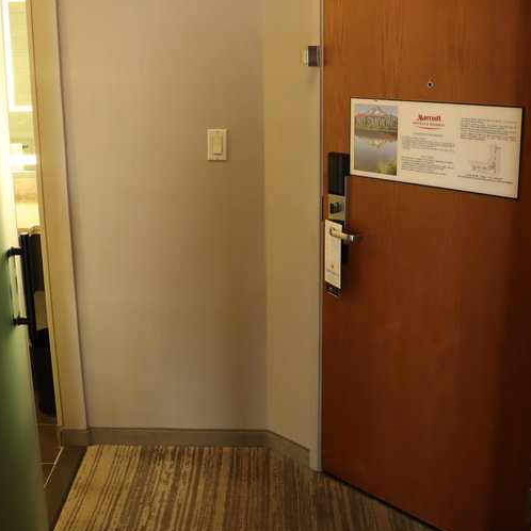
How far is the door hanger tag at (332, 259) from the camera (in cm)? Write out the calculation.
Edge pixels: (333, 221), (331, 289)
Actual size ≈ 23.7 cm
Size in pixels = √((333 - 331)² + (289 - 221)²) = 68 px
Focal length ≈ 700 px
Depth = focal length · actual size / size in pixels = 700 · 23.7 / 68 = 244.0 cm
